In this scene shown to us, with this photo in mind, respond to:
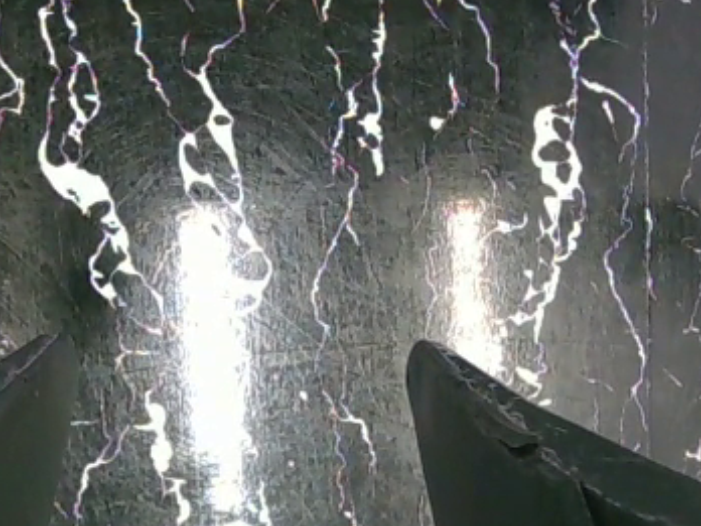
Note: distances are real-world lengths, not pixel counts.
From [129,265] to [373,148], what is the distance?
116 millimetres

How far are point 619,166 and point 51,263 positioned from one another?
266mm

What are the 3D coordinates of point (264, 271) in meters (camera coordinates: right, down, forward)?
(-0.036, 0.003, 0.329)

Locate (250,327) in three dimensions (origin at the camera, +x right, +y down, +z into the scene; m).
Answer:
(-0.042, 0.027, 0.327)

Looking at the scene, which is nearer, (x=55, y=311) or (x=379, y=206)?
(x=55, y=311)

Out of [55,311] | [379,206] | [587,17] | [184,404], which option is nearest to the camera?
[55,311]

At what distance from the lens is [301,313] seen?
33.6 centimetres

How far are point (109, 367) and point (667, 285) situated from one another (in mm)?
272

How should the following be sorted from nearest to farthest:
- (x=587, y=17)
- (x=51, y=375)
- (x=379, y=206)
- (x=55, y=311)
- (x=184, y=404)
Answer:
(x=51, y=375)
(x=55, y=311)
(x=184, y=404)
(x=379, y=206)
(x=587, y=17)

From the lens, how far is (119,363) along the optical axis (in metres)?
0.31

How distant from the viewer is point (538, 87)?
1.226 ft

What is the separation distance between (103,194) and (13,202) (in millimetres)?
35

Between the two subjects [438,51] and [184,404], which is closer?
[184,404]

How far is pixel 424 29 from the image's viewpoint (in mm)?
350

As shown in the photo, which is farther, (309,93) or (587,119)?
(587,119)

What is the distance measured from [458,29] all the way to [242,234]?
134mm

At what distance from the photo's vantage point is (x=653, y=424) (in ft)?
1.34

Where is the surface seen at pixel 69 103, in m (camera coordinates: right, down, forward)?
(-0.110, -0.062, 0.295)

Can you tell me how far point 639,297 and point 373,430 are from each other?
150mm

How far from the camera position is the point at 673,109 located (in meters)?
0.40

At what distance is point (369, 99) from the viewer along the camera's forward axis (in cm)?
34.2

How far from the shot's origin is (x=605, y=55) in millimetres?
386

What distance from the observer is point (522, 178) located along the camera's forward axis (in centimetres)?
37.3
